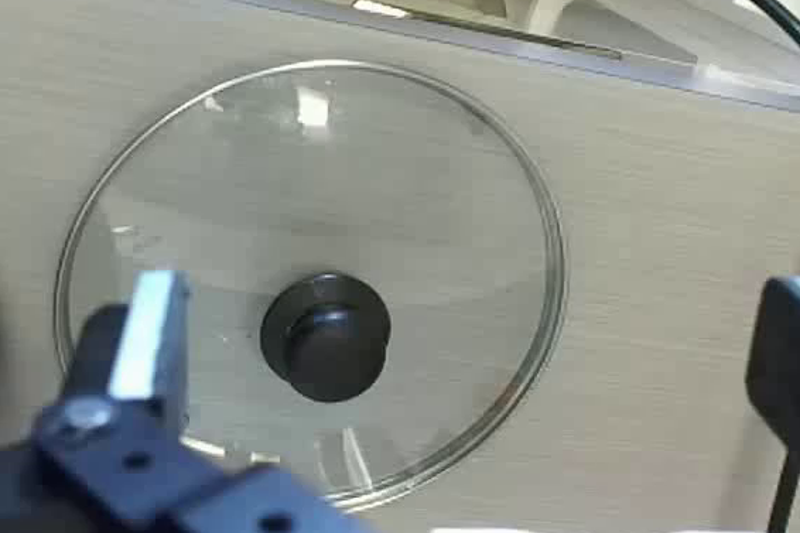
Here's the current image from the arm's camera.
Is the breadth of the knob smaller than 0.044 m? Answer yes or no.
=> no
